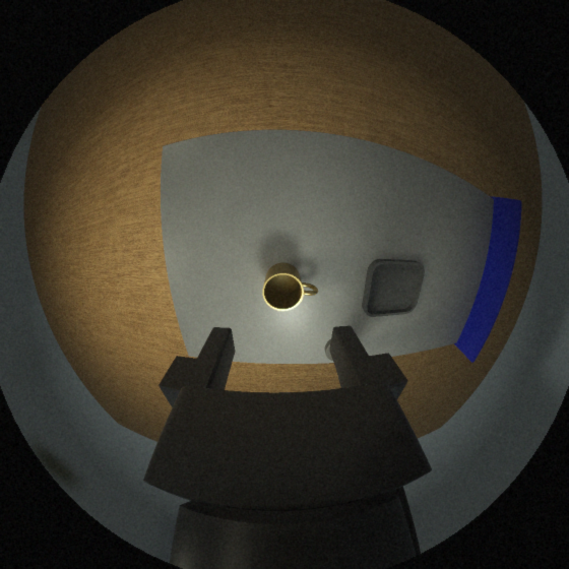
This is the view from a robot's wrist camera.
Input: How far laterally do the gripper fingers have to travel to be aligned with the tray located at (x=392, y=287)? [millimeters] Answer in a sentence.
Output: The arm's lateral step to align the jaws with the tray located at (x=392, y=287) is 303 mm right.
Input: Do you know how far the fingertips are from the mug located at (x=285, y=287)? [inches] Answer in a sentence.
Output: The gap between the jaw tips and the mug located at (x=285, y=287) is about 12.9 in.
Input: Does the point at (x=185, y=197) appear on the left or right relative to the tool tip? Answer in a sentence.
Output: With the gripper as reference, the point at (x=185, y=197) sits to the left.
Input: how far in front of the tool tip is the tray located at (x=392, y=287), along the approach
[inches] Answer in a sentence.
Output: Along where the gripper points, the separation between its tips and the tray located at (x=392, y=287) is 12.4 in.
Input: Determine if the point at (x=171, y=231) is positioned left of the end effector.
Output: yes
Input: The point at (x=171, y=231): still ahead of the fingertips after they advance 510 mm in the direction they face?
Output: no
